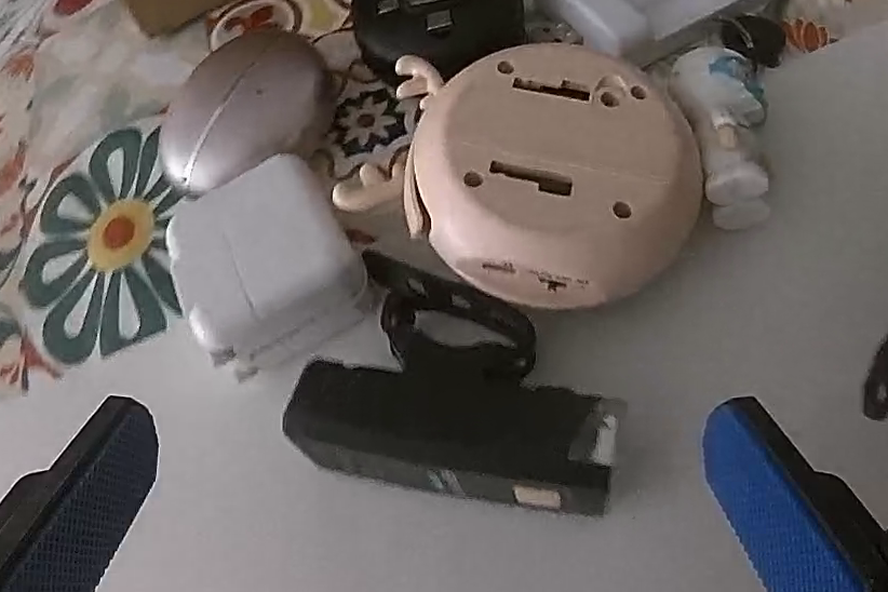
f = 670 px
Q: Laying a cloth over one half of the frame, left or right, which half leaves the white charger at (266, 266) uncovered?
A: right
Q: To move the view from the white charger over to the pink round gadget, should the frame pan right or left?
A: right
